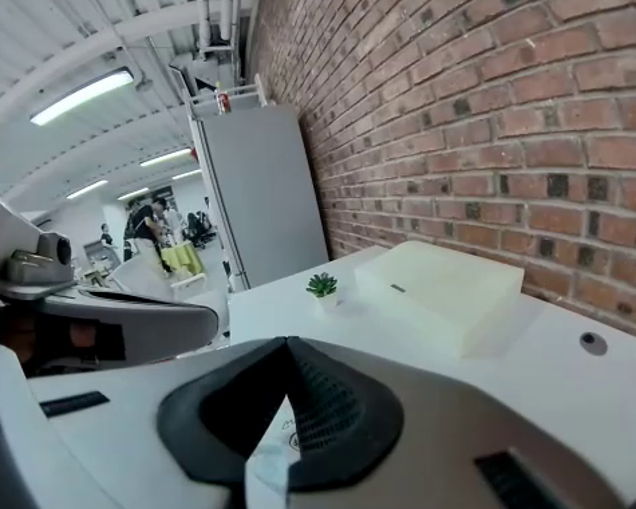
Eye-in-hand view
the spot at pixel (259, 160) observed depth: 90.3 centimetres
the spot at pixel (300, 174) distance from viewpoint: 100.6 centimetres
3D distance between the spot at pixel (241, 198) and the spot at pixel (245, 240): 21.2 centimetres
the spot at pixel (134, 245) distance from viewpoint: 227.8 centimetres
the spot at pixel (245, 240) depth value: 97.9 centimetres
